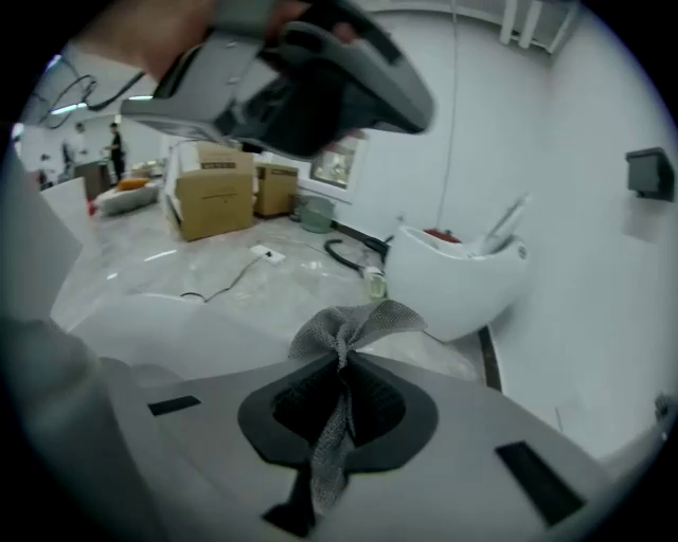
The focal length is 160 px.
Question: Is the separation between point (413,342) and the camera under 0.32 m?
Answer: no

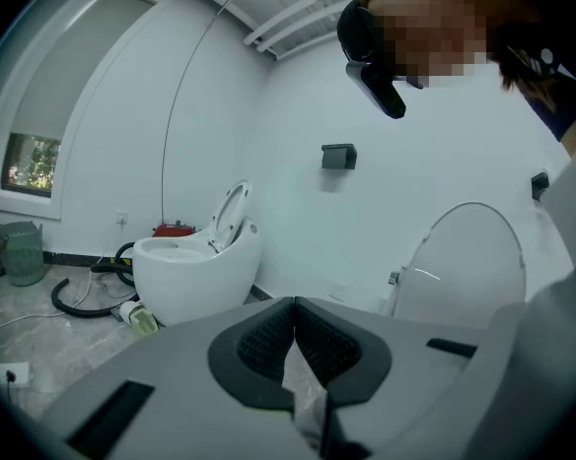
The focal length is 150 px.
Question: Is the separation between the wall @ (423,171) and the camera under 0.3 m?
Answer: no

